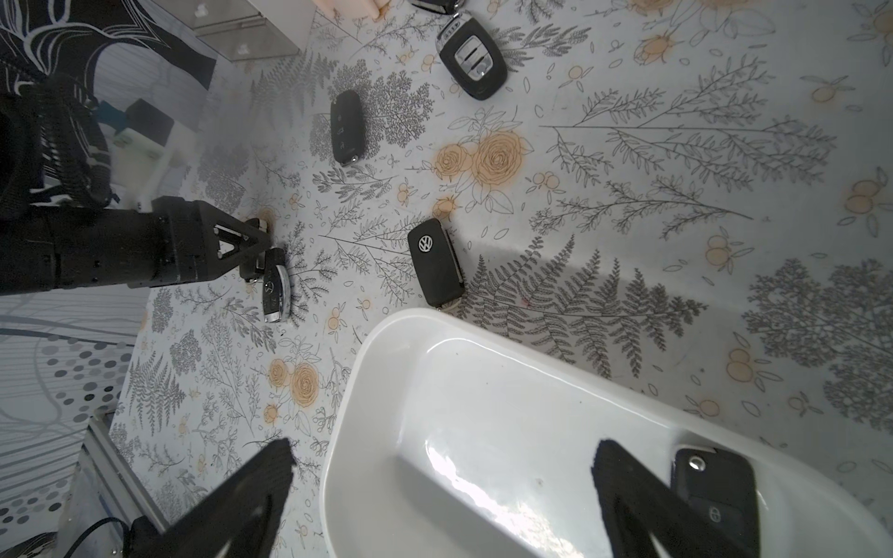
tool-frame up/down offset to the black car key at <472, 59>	12 cm up
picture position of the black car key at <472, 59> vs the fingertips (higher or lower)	higher
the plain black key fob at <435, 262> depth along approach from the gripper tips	16 cm
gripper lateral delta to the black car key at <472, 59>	2 cm right
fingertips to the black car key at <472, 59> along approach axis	24 cm
